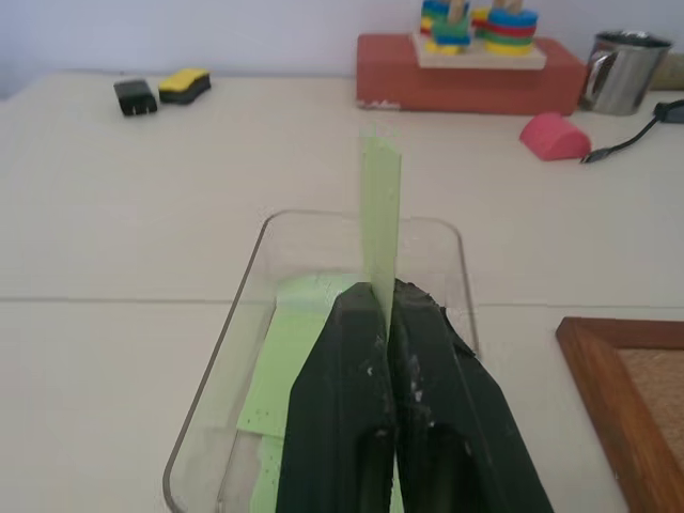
Find the distance between the point at (277,387) and the camera.
=> Approx. 0.227 m.
Which is closest to the camera between the point at (628,339) and the point at (418,73)?
=> The point at (628,339).
Estimate the camera's range to the point at (387,215).
=> Approx. 0.085 m.
